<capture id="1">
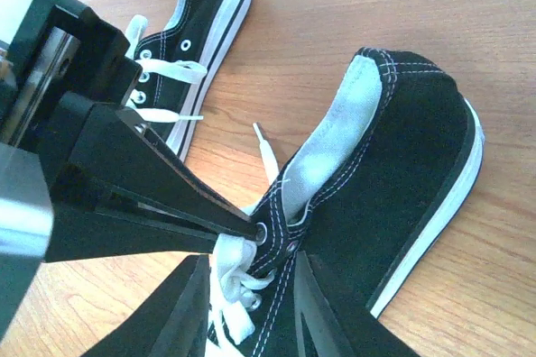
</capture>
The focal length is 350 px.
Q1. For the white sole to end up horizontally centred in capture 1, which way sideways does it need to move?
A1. left

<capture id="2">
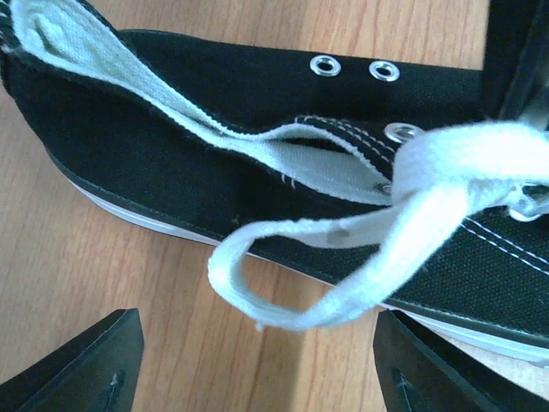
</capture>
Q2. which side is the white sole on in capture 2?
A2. right

